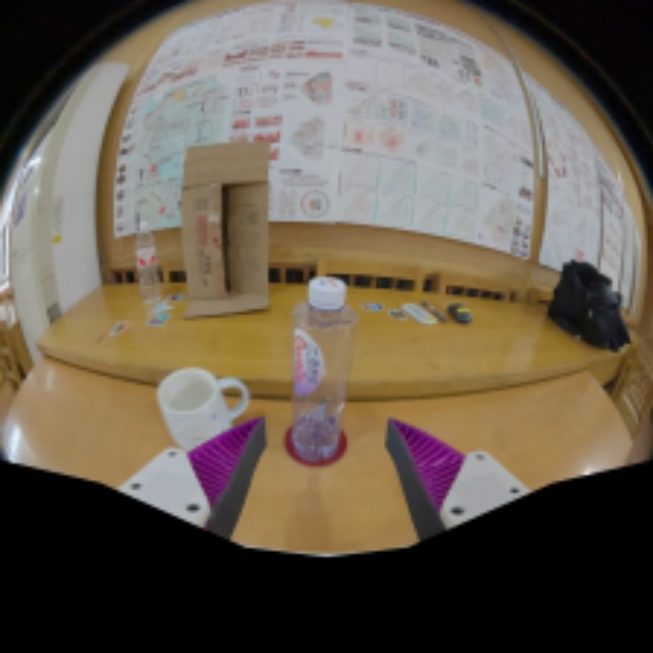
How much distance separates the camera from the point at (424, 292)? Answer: 80.7 cm
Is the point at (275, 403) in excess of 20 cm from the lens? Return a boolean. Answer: true
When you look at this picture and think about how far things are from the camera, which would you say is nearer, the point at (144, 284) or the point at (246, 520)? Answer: the point at (246, 520)
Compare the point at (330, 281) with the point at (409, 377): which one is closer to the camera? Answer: the point at (330, 281)
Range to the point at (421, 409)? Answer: 40.3 cm
